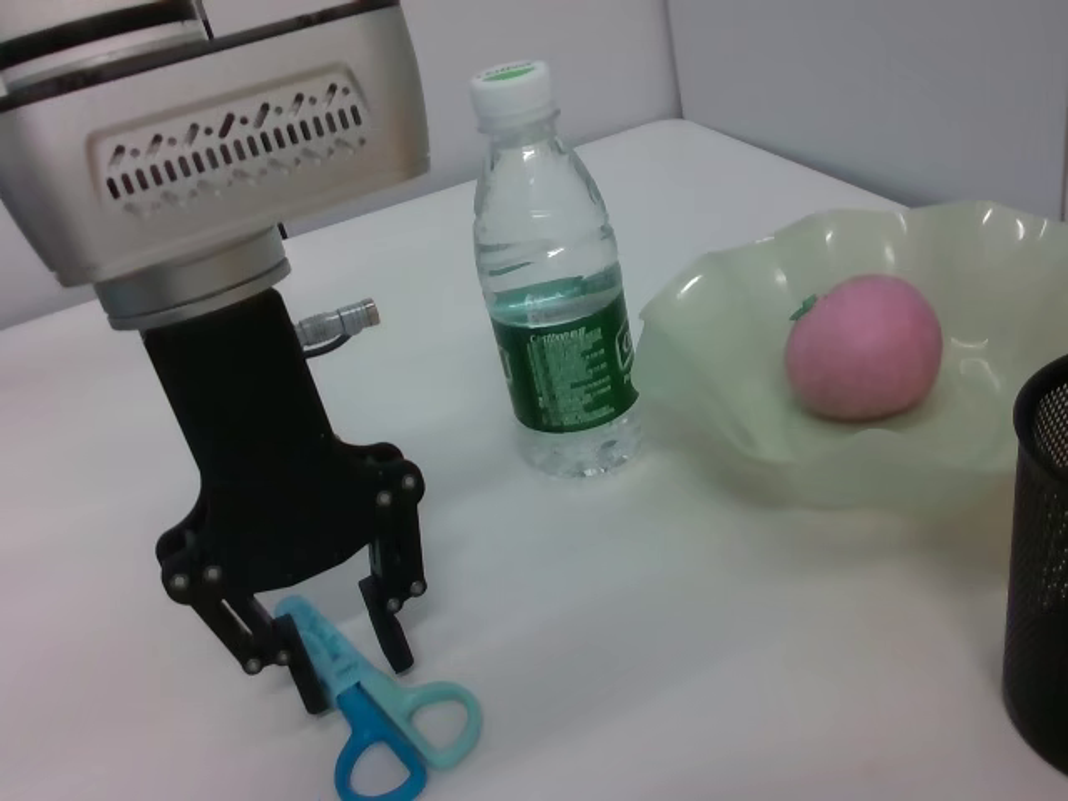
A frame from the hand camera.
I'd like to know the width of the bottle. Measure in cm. ~5.9 centimetres
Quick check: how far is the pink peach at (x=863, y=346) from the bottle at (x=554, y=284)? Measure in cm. ~13.2 centimetres
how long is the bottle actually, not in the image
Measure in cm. ~17.9 centimetres
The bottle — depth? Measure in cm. ~40.8 centimetres
